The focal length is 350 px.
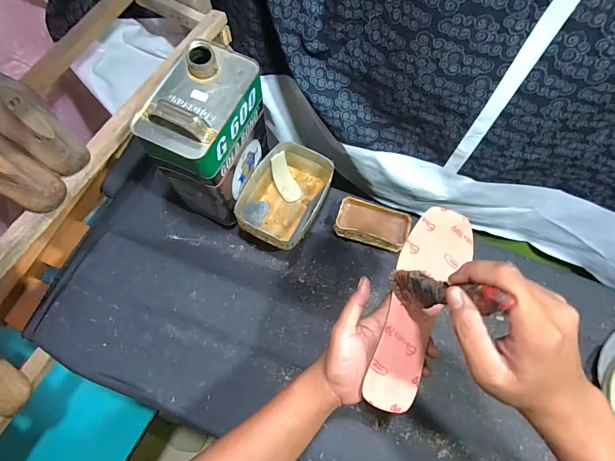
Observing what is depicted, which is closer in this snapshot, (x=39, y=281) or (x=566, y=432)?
(x=566, y=432)

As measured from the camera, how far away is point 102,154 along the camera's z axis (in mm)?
499

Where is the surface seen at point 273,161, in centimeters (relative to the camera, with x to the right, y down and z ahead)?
(-6.2, -12.7, 63.9)

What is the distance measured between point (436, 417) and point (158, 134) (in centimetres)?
56.8

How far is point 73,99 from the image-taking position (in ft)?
3.05

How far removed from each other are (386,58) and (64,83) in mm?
826

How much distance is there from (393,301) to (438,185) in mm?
516

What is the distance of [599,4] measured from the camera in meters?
0.43

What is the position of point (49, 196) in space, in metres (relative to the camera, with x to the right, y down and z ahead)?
(-0.320, -0.042, 0.432)

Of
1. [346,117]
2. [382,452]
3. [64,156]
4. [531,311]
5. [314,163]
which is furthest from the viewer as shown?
[346,117]

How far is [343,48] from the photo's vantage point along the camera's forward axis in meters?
0.63

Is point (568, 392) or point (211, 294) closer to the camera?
point (568, 392)

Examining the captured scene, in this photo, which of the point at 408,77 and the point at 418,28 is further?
the point at 408,77

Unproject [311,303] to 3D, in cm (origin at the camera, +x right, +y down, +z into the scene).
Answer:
(0.7, 12.7, 60.0)

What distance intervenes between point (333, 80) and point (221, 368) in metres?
0.57

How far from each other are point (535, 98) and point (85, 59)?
83.5 cm

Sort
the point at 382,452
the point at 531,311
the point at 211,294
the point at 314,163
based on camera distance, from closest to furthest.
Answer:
the point at 531,311 → the point at 382,452 → the point at 211,294 → the point at 314,163

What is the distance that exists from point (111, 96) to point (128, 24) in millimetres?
176

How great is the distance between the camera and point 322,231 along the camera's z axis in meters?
0.65

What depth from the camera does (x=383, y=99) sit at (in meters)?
0.67

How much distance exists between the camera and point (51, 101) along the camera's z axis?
88.5 cm

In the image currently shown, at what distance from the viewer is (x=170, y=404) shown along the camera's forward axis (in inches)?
20.47

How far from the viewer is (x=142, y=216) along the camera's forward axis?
651 millimetres
